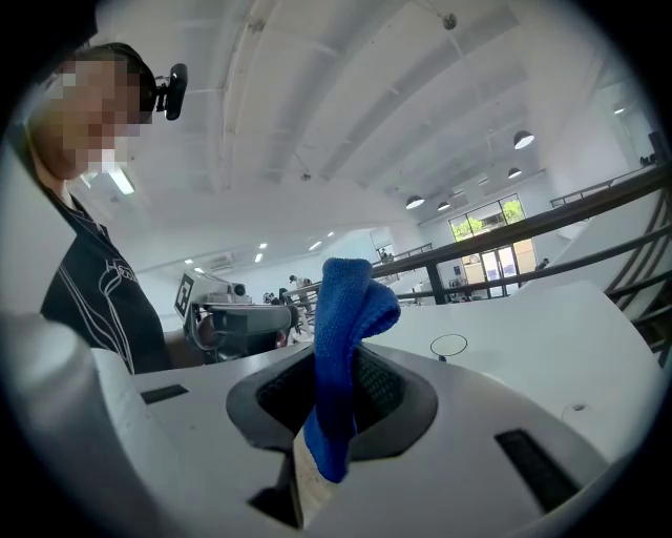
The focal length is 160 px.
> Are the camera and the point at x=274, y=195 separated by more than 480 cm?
No.
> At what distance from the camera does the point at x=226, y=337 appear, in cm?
Estimated at 16 cm.
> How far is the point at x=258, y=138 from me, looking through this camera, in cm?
221 cm or so.
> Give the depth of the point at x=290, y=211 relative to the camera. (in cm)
Close to 394 cm.
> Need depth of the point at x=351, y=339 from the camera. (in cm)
Roughly 9 cm.
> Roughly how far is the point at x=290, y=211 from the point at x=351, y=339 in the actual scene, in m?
roughly 4.30 m
